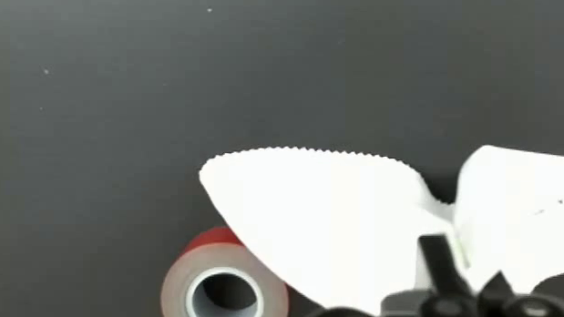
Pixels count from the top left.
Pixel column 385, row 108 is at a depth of 27.4 centimeters.
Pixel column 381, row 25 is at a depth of 26.8 centimeters.
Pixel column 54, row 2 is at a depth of 27.7 centimeters.
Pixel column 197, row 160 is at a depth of 28.5 centimeters.
